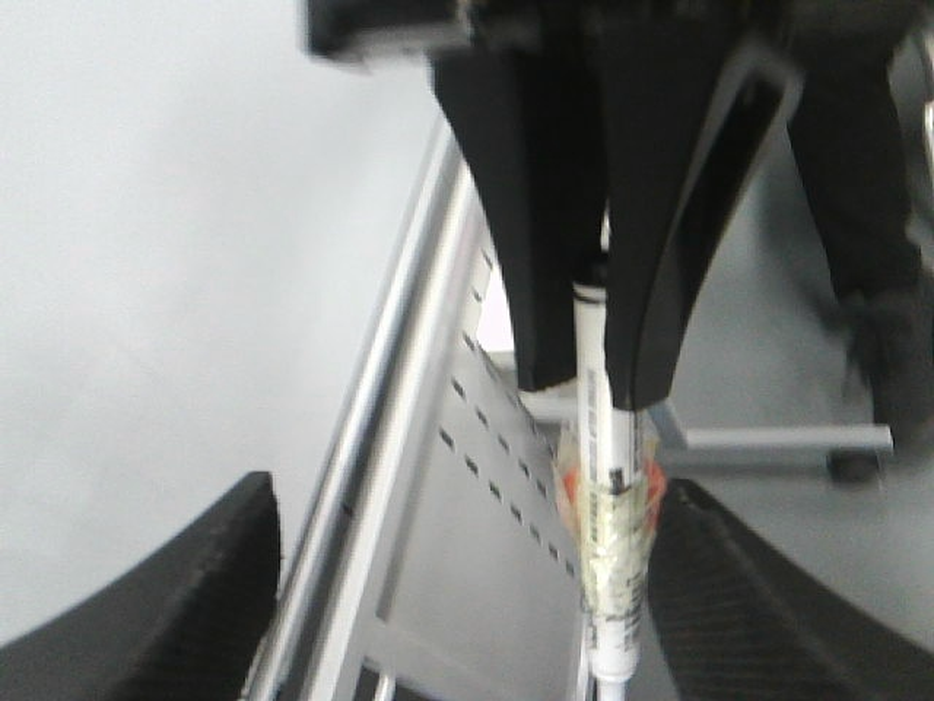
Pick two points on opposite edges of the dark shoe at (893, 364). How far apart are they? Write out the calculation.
Real size ~ 21.4 cm
Edge pixels: (893, 291), (893, 443)
Size in pixels = 443 - 291 = 152 px
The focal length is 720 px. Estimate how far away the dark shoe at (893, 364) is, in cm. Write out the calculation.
Distance from the camera = focal length * real size / size in pixels = 720 * 21.4 / 152 = 101.4 cm
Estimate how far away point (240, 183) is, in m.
0.34
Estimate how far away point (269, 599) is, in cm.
11.4
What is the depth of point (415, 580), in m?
0.08
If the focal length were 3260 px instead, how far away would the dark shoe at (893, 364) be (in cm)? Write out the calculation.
Distance from the camera = focal length * real size / size in pixels = 3260 * 21.4 / 152 = 459.0 cm
